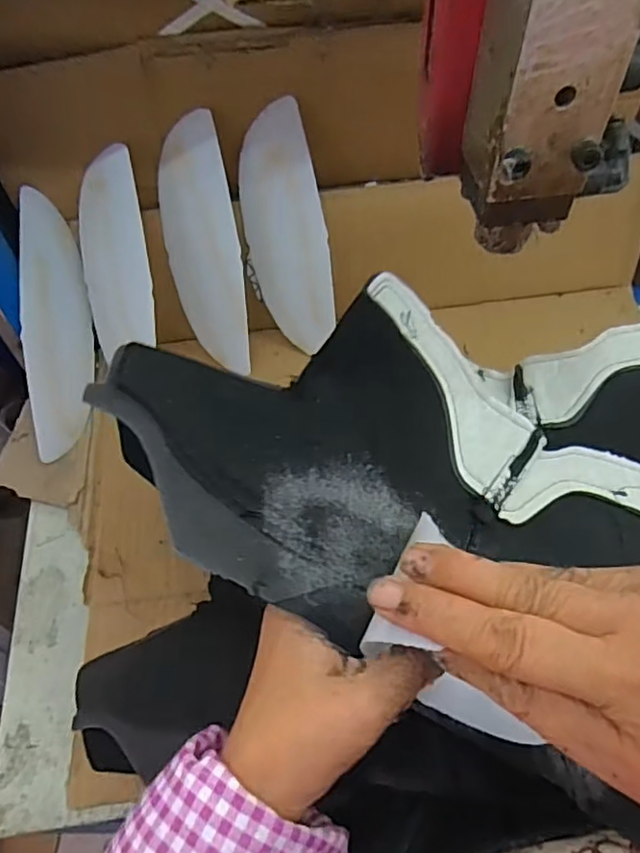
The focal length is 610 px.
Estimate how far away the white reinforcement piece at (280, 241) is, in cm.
52.9
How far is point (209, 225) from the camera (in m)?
0.52
